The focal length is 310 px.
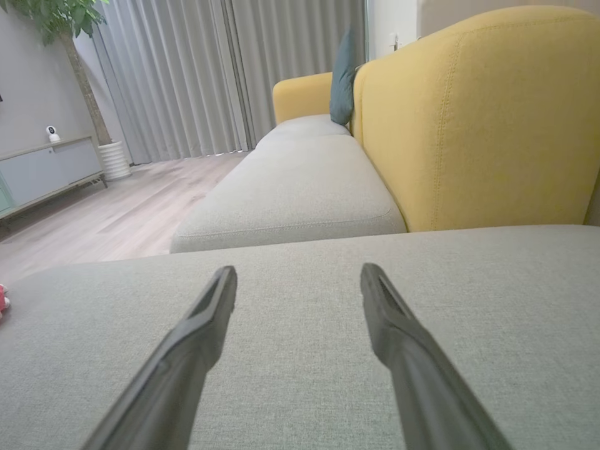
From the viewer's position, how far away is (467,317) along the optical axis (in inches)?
11.56

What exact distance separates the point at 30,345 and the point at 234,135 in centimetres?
377.0

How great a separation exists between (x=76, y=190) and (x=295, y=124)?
243.6cm

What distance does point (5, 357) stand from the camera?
330 mm

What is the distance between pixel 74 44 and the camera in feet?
9.807

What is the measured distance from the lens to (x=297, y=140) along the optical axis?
160.0 centimetres

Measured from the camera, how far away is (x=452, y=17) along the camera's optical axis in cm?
121.1

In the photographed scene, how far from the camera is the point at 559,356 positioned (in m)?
0.242

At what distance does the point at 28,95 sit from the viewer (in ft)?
8.701

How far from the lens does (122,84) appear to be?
12.284ft

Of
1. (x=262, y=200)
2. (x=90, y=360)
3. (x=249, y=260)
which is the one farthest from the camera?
(x=262, y=200)

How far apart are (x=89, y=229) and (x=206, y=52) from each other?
2549 mm

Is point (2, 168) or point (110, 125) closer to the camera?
point (2, 168)

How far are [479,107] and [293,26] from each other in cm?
350.4

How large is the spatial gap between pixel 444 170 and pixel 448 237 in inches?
6.30

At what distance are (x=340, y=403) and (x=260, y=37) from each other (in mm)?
3940

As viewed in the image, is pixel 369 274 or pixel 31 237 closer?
pixel 369 274

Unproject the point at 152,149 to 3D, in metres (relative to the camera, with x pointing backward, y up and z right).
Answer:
(-4.020, 0.971, -1.907)

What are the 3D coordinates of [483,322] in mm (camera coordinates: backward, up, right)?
(-285, -92, 174)

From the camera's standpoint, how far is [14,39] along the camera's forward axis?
100.72 inches

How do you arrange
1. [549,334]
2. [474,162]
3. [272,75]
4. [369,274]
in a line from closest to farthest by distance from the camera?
[369,274]
[549,334]
[474,162]
[272,75]

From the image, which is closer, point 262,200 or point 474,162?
point 474,162

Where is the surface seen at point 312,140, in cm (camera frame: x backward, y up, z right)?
(-154.0, 41.0, 6.1)
